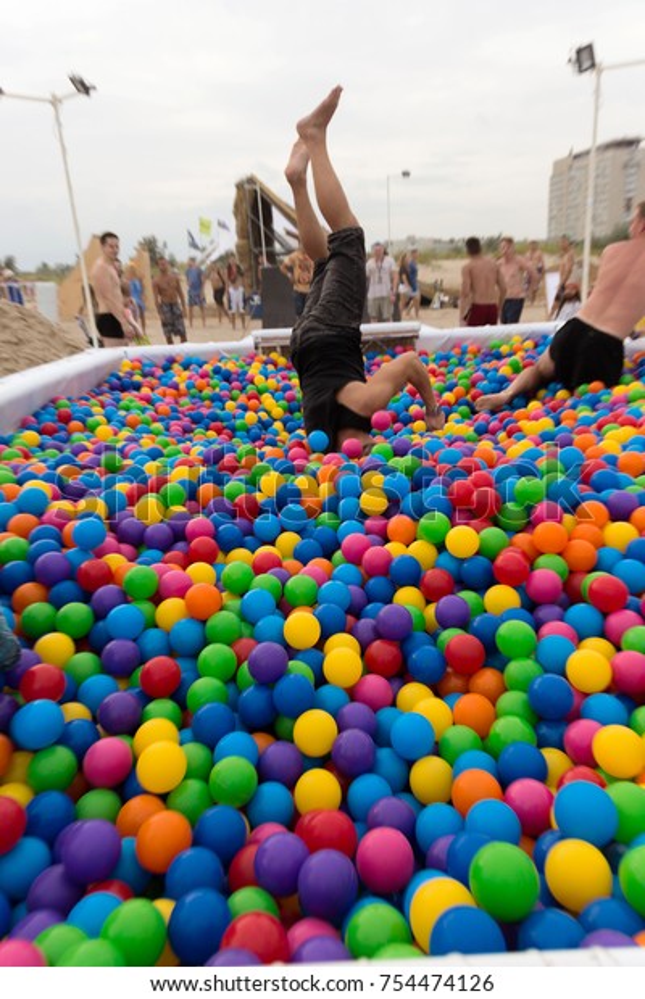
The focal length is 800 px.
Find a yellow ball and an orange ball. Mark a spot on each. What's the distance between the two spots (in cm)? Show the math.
Yellow ball: at (578, 874), depth ≈ 85.9 cm
Orange ball: at (162, 840), depth ≈ 94.0 cm
Offset across the image ≈ 46.0 cm
Depth offset = 94.0 − 85.9 = 8.1 cm
Straight-line distance = √(offset across the image² + depth offset²) = √(46.0² + 8.1²) = 46.7 cm
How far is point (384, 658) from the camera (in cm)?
124.3
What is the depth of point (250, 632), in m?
1.312
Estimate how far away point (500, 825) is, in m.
0.924
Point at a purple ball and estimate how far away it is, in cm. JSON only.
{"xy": [279, 862], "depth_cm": 90.4}
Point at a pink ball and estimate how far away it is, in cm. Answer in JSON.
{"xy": [384, 861], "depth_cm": 91.9}
